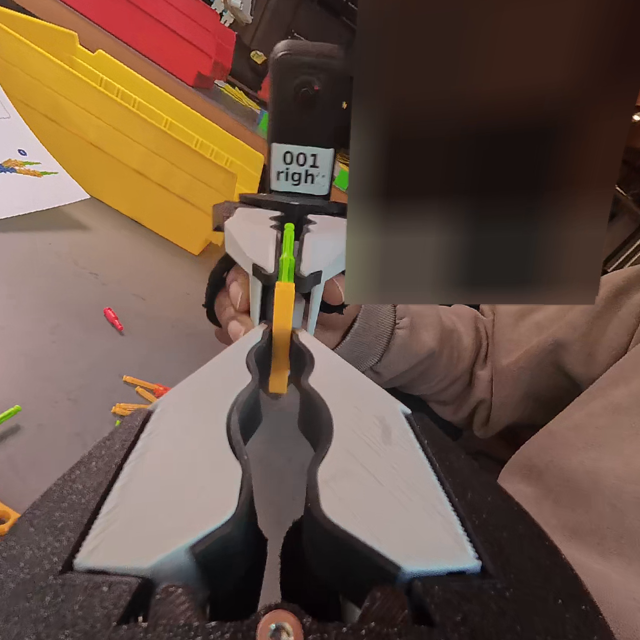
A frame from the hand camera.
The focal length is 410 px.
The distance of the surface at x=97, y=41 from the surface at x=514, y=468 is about 75.9 centimetres.
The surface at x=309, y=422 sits 10.6 centimetres from the camera.
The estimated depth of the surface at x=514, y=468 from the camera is 32.6 centimetres.
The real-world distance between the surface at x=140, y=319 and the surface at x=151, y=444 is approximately 26.0 centimetres.
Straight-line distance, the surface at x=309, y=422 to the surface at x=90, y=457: 5.3 centimetres.
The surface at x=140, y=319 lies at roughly 31.6 centimetres from the camera.
